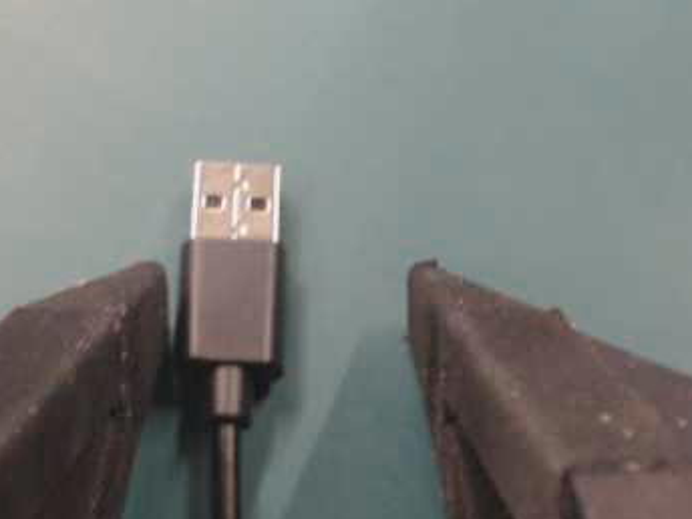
distance from camera to the surface at 451,180? [cm] Answer: 16.7 cm
depth of the surface at 532,280
[cm] Answer: 16.0 cm
Would the surface at 594,121 be more than 7 cm from the camera in this shot? Yes or no? Answer: yes
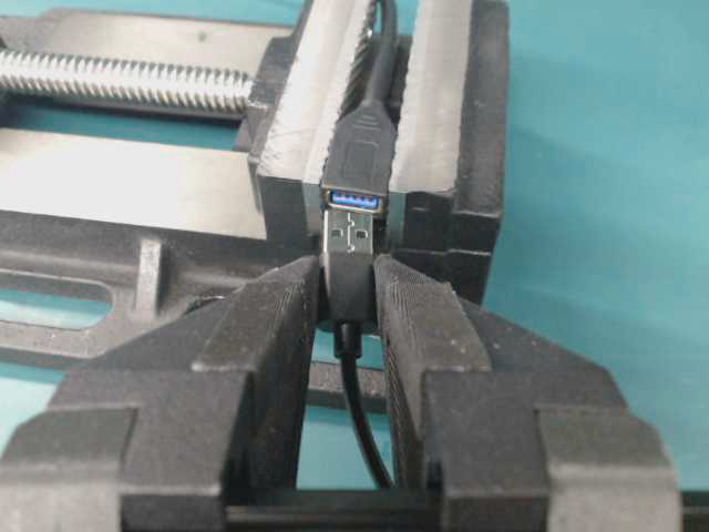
distance from camera to the surface at 677,394? [cm] Answer: 20.6 cm
depth of the surface at 143,267
[cm] Answer: 20.7 cm
Would the surface at 478,282 be more than 10 cm from the camera in this shot? Yes or no? Answer: yes
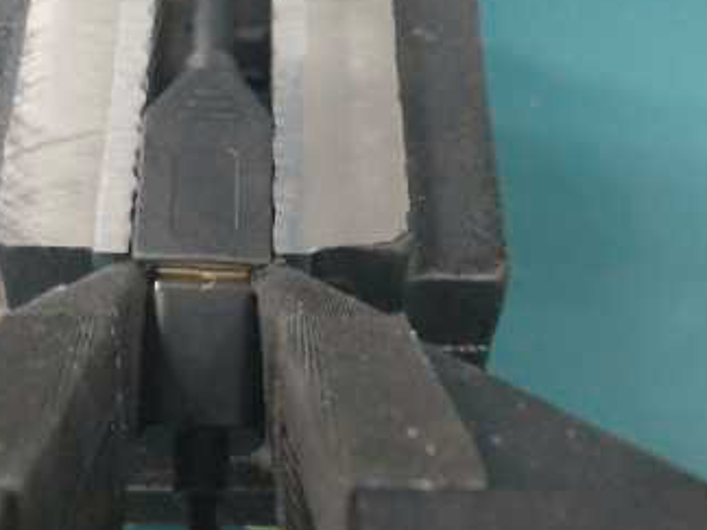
distance from camera to the surface at 675,491? [cm] Answer: 9.2 cm
depth of the surface at 7,430
[cm] Answer: 9.7 cm
Would the surface at 402,402 be more than 8 cm from the camera in this shot? Yes or no? Answer: yes
